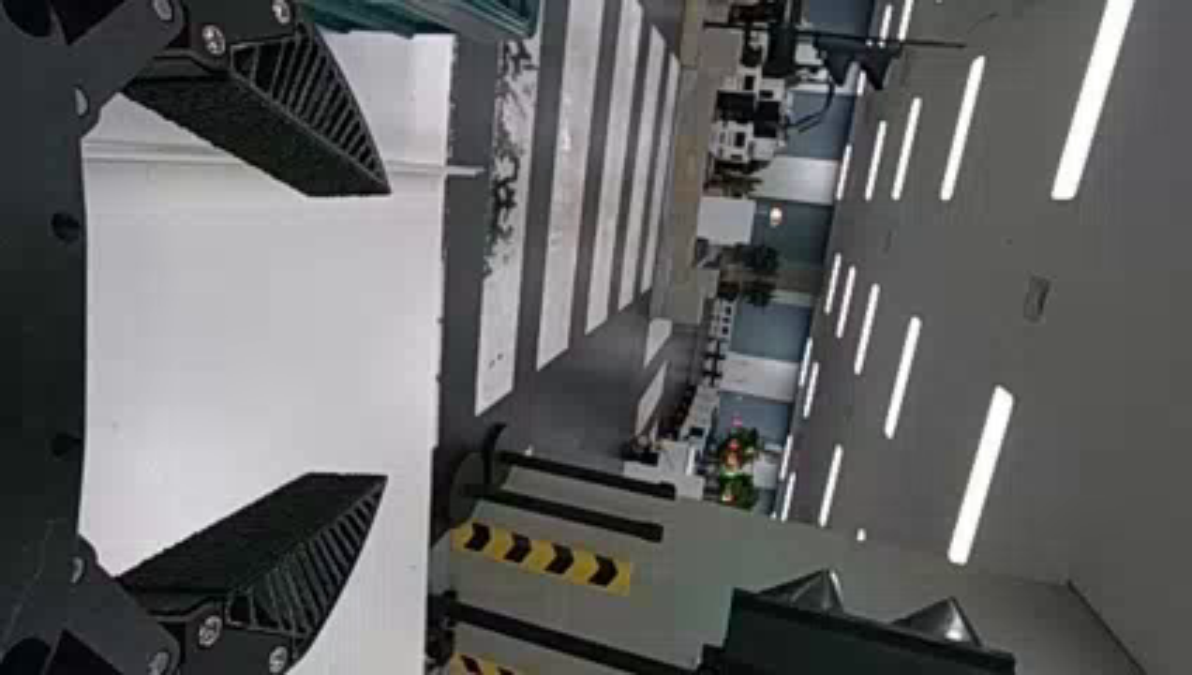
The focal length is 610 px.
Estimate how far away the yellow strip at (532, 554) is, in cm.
261.7
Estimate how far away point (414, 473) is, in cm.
69.0
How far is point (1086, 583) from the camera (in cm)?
259.8
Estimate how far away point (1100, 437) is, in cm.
269.5
